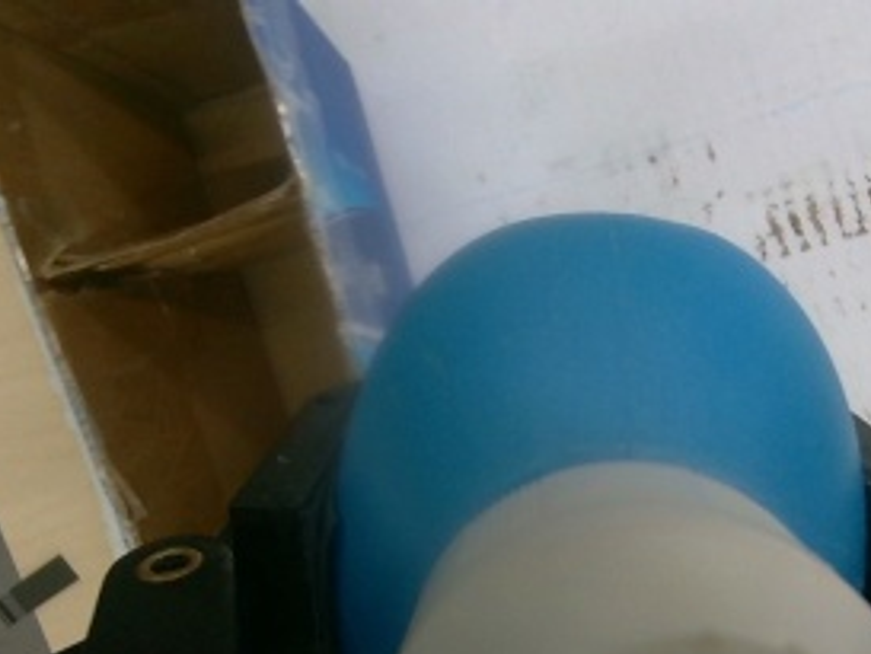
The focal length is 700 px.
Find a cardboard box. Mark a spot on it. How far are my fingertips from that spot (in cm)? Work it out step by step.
Where the fingertips would meet: at (554, 429), depth ≈ 11.4 cm
Cardboard box: at (116, 100), depth ≈ 31.2 cm
Forward = object depth - fingertip depth = 31.2 - 11.4 = 19.8 cm
Right of the fingertips ≈ -18.1 cm
Down from the fingertips ≈ -13.6 cm
Straight-line distance = sqrt(forward^2 + right^2 + down^2) = sqrt(19.8^2 + (-18.1)^2 + (-13.6)^2) = 30.1 cm
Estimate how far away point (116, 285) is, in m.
0.275
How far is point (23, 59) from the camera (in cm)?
25.5
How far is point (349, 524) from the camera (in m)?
0.080
